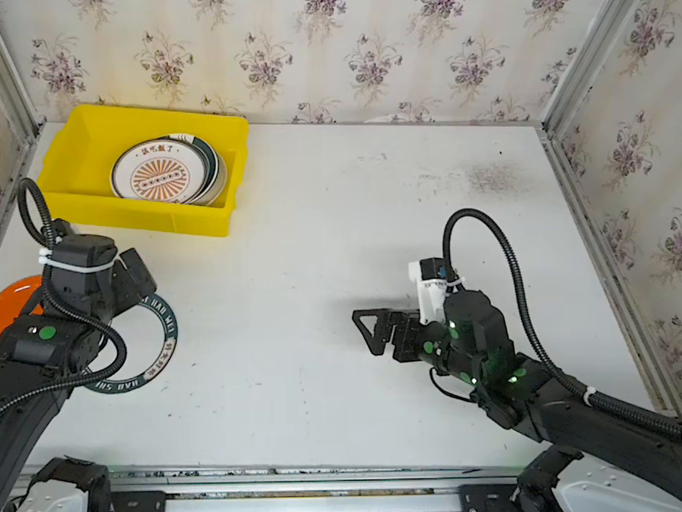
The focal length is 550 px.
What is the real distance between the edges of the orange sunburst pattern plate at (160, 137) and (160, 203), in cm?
14.9
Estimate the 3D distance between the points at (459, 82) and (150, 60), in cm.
67.7
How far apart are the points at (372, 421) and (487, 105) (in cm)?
76.7
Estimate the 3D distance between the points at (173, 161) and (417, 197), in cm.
49.7
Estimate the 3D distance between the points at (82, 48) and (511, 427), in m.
1.016
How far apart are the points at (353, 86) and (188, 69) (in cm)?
36.6
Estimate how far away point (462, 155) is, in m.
1.200
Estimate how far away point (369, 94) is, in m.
1.241
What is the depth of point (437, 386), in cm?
76.4
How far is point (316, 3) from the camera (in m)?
1.097
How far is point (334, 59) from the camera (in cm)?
118.5
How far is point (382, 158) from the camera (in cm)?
118.9
